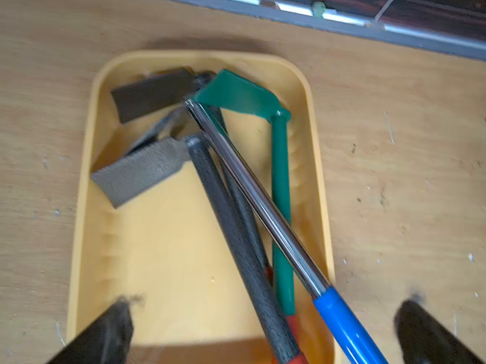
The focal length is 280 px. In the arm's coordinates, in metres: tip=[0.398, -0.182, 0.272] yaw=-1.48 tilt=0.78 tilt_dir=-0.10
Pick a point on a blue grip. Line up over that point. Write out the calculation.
Blue grip: at (348, 320)
Spot straight below the gripper: (216, 266)
Error right in the picture ≈ 0.115 m
Error up in the picture ≈ -0.040 m
Picture right, in the arm's axes = (cos(yaw), sin(yaw)) = (cos(-1.48), sin(-1.48)) = (0.091, -0.996)
Picture up, in the arm's axes = (-sin(yaw), cos(yaw)) = (0.996, 0.091)
Move = error right × picture right + error up × picture up = 0.115 × (0.091, -0.996) + (-0.040) × (0.996, 0.091) = (-0.029, -0.118) m
Goal = tip + move = (0.398, -0.182) + (-0.029, -0.118) = (0.369, -0.300) m
Length of the move = √((-0.029)² + (-0.118)²) = 0.122 m
Lined up already (within 0.02 m)? 0.122 ≥ 0.02, so no
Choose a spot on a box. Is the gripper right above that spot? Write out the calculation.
Box: at (82, 249)
Spot straight below the gripper: (216, 266)
Error right in the picture ≈ -0.129 m
Error up in the picture ≈ 0.019 m
Picture right, in the arm's axes = (cos(yaw), sin(yaw)) = (cos(-1.48), sin(-1.48)) = (0.091, -0.996)
Picture up, in the arm's axes = (-sin(yaw), cos(yaw)) = (0.996, 0.091)
Move = error right × picture right + error up × picture up = -0.129 × (0.091, -0.996) + 0.019 × (0.996, 0.091) = (0.007, 0.130) m
Goal = tip + move = (0.398, -0.182) + (0.007, 0.130) = (0.405, -0.052) m
Length of the move = √(0.007² + 0.130²) = 0.130 m
Lined up (within 0.02 m)? 0.130 ≥ 0.02, so no
